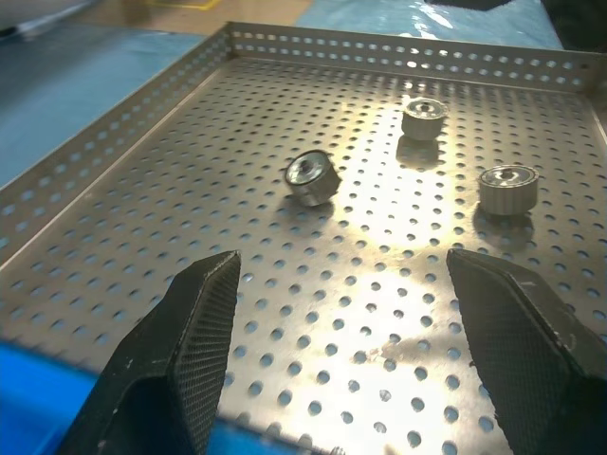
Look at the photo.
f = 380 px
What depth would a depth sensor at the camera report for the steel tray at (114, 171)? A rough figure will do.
0.31 m
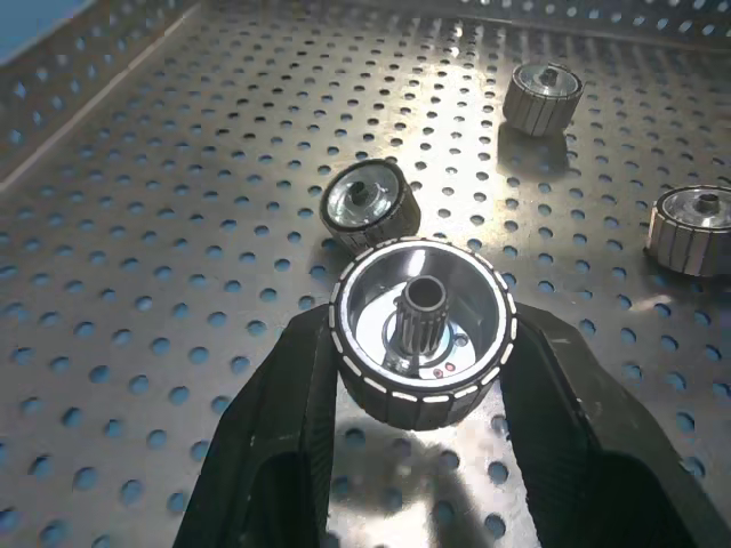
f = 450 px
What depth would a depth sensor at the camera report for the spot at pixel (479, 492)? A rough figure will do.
0.13 m
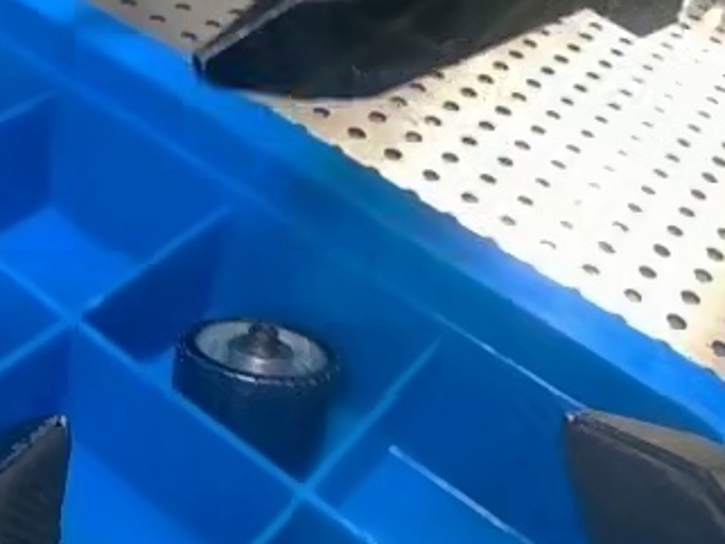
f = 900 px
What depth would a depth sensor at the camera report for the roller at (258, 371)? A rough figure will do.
0.18 m
